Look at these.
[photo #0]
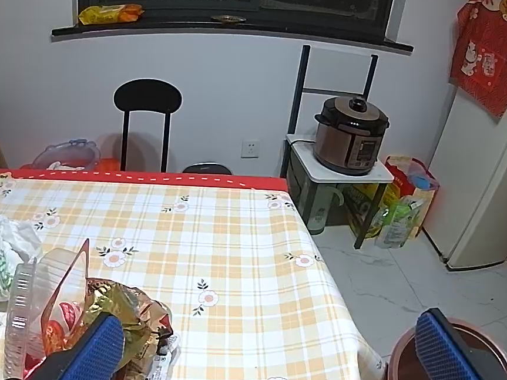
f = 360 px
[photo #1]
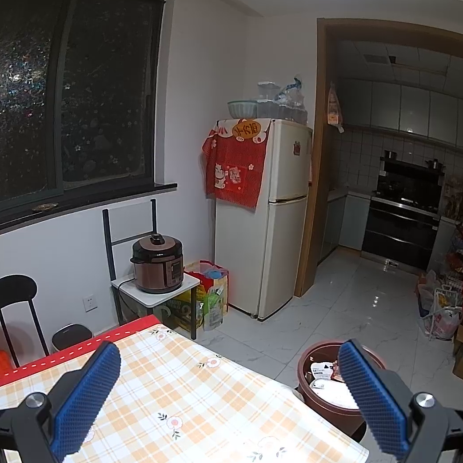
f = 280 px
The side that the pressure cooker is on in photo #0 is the right.
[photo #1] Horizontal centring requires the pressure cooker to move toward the right.
